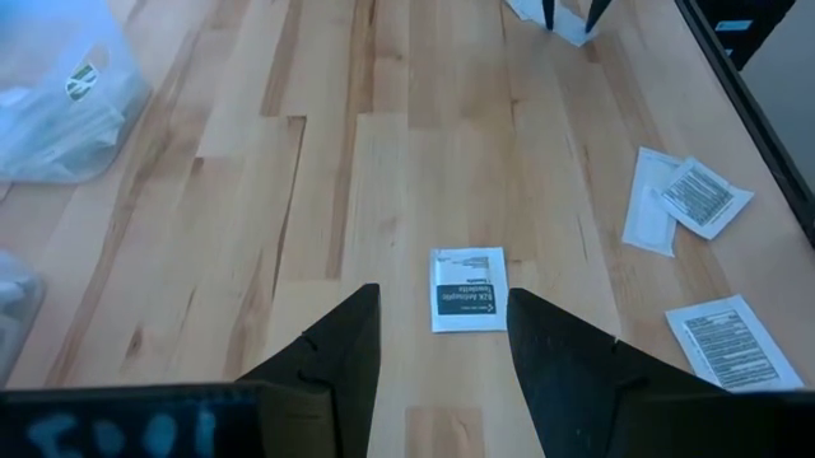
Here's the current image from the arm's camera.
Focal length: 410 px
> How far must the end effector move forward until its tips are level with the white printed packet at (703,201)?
187 millimeters
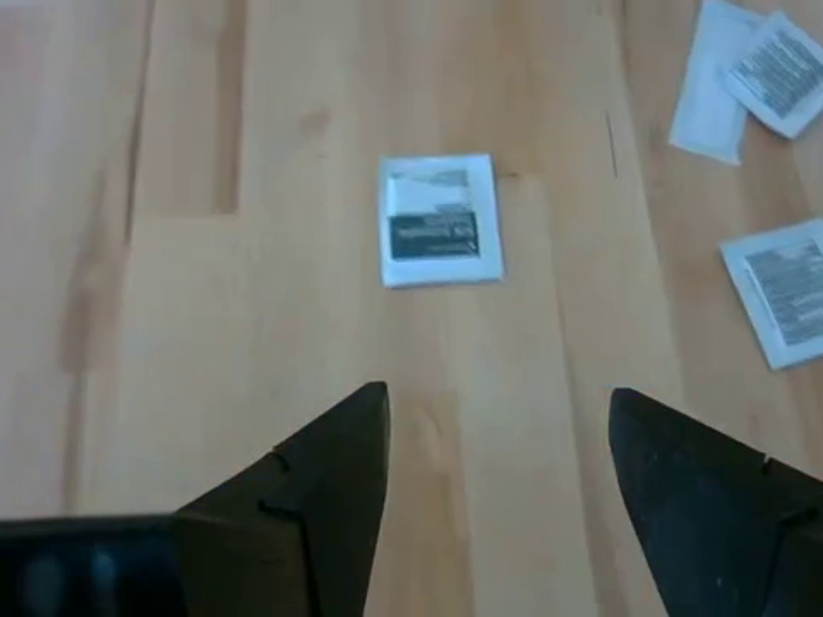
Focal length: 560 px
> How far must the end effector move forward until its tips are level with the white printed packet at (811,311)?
123 millimeters
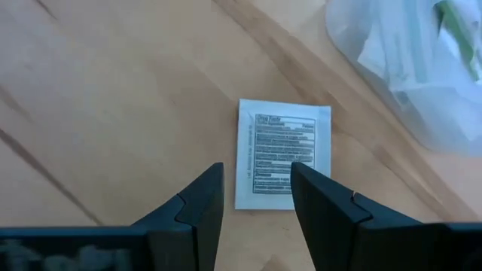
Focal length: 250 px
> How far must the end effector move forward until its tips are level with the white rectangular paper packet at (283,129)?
28 millimeters
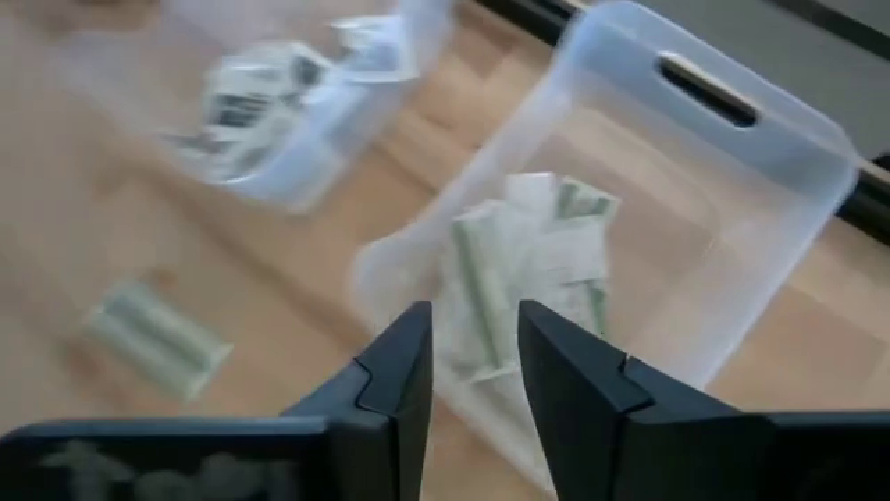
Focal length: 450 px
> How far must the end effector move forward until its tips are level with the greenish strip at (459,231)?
148 millimeters
